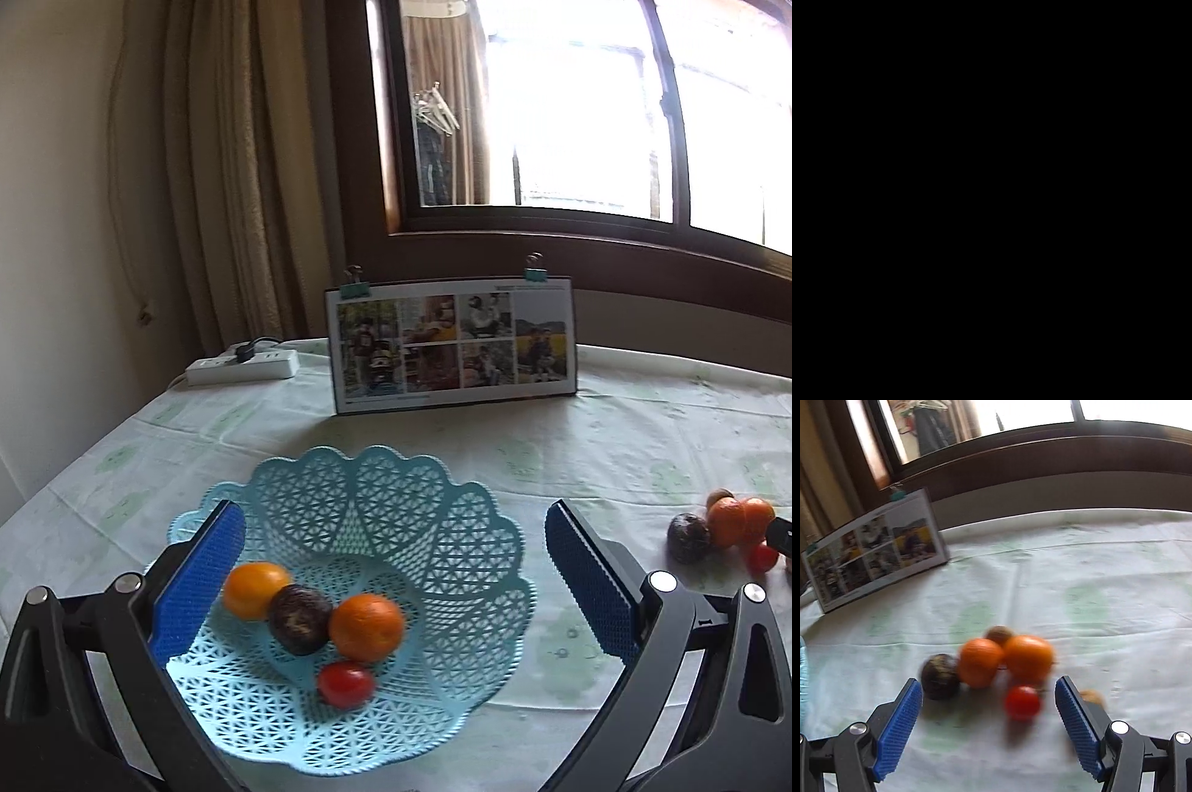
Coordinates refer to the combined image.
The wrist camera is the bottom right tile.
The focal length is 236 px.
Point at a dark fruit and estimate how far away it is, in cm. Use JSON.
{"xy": [940, 676], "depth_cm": 18.7}
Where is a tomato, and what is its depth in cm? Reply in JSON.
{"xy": [1022, 703], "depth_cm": 15.2}
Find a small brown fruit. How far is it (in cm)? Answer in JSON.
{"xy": [999, 633], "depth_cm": 20.6}
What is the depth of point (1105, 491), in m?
0.565
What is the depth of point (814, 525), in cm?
64.9
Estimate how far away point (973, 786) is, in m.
0.131
